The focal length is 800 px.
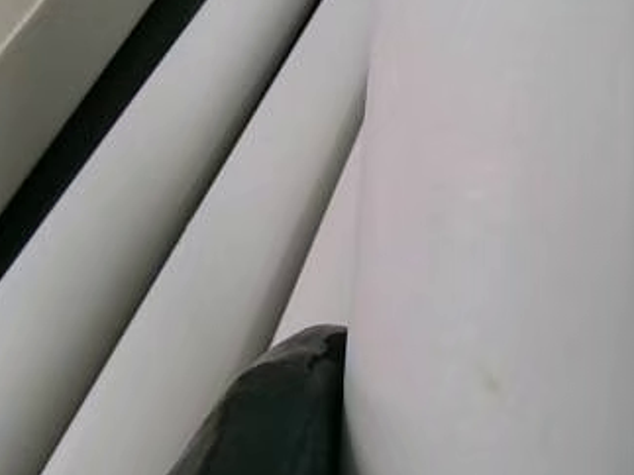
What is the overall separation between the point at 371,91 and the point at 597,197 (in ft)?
0.090

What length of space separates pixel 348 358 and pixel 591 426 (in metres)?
0.025

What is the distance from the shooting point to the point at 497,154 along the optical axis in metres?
0.071

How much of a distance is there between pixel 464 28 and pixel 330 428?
0.132 ft

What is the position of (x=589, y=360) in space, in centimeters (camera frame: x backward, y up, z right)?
(-6.4, -1.0, 2.3)

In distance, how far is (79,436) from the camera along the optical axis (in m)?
0.123

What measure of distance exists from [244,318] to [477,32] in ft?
0.232

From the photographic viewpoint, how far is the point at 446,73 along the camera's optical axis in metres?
0.076

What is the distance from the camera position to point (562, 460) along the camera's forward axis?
0.063m

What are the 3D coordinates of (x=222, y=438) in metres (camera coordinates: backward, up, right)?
(-0.067, -0.017, -0.008)

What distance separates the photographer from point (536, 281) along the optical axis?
0.220 ft

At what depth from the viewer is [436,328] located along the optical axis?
70 millimetres

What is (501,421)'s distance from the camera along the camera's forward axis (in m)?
0.065

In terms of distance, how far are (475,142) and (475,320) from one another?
0.017 meters

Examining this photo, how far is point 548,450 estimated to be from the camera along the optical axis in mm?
63

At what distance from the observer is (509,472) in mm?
63

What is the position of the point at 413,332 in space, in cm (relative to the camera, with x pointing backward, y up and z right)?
(-7.1, -0.9, 0.9)
